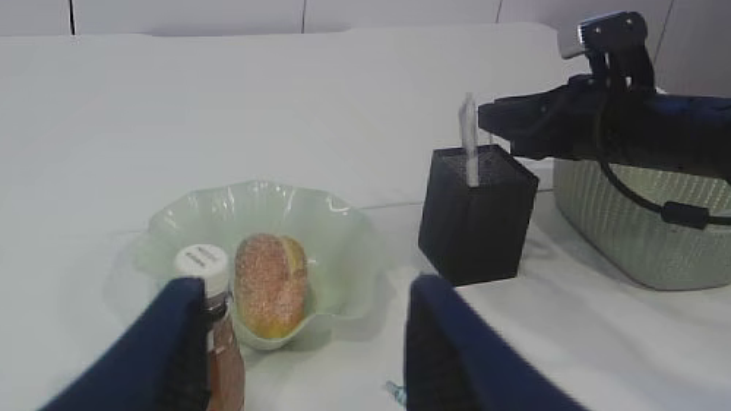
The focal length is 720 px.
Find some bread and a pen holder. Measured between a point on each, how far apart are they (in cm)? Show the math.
Bread: pixel (271, 272), depth ≈ 58.0 cm
Pen holder: pixel (472, 228), depth ≈ 64.6 cm
Difference in the image plane ≈ 18.1 cm
Depth difference = 64.6 − 58.0 = 6.6 cm
Total distance = √(difference in the image plane² + depth difference²) = √(18.1² + 6.6²) = 19.3 cm
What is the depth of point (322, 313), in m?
0.576
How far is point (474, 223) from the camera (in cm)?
64.3
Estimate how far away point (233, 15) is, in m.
1.278
